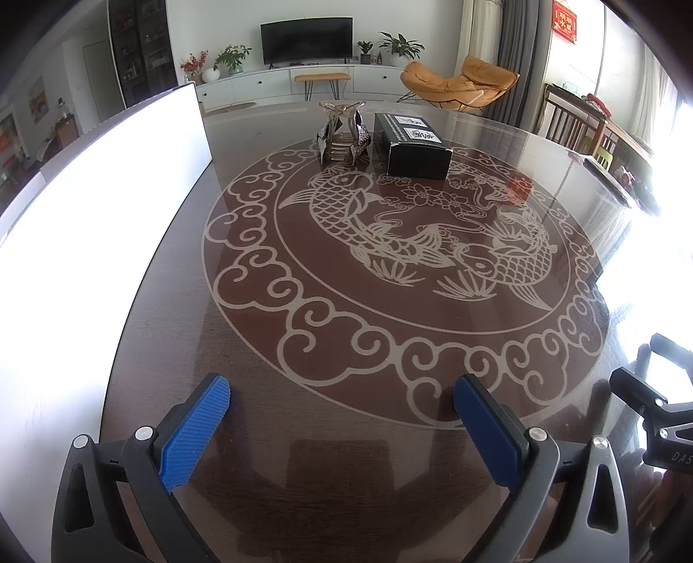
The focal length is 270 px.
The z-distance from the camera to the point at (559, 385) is 0.104 metres.
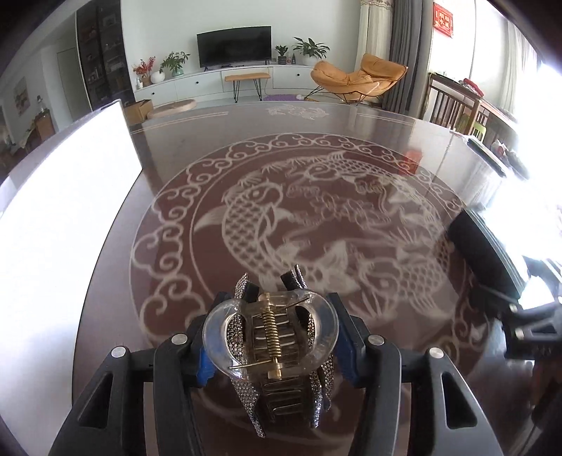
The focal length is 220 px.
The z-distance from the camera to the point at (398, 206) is 0.188 metres.
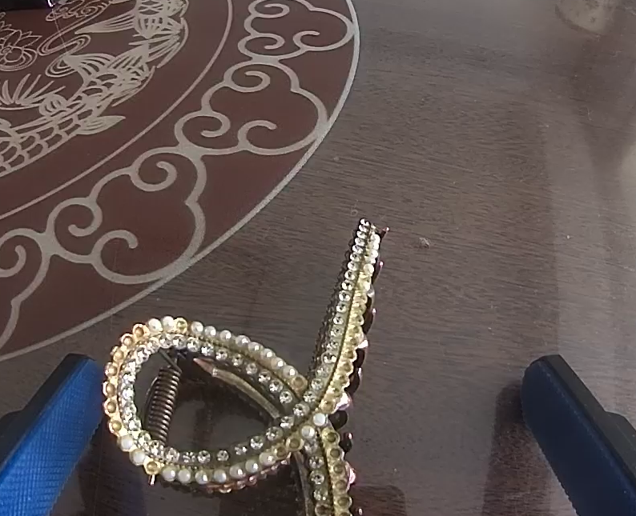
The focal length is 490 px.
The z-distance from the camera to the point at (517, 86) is 0.225 metres.
